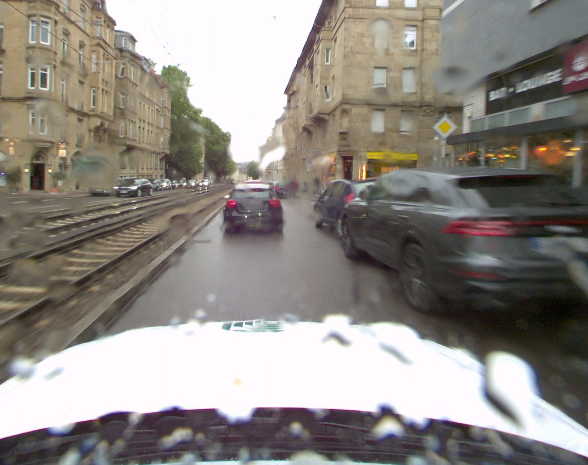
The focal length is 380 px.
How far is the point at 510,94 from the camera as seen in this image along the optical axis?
10625 millimetres

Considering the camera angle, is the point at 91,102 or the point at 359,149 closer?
the point at 359,149

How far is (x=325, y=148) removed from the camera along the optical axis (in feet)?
115

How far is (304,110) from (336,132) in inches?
611

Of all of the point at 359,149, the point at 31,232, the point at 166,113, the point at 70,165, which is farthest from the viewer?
the point at 166,113

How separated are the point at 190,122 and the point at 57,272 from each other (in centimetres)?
7510

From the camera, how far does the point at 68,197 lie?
88.4 feet

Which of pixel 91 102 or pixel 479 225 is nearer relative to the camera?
pixel 479 225

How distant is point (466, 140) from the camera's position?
1230 cm

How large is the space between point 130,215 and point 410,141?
22.4 m

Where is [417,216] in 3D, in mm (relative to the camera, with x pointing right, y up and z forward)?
(1390, 206, 4549)

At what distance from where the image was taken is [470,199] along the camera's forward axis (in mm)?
4019

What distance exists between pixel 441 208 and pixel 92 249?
703cm

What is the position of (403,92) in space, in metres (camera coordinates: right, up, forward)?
(8.22, 10.54, 28.63)

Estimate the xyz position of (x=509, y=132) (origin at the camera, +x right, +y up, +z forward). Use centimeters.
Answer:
(547, 260, 1015)

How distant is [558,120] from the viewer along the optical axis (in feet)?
28.1

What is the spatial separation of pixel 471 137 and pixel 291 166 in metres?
53.7

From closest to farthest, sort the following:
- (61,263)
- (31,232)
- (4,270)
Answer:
(4,270) → (61,263) → (31,232)

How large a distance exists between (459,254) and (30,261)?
658cm

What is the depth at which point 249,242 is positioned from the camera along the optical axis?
8886 millimetres

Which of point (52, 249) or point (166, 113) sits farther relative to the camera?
point (166, 113)

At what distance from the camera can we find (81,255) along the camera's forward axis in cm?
732

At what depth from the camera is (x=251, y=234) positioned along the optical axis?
1052cm
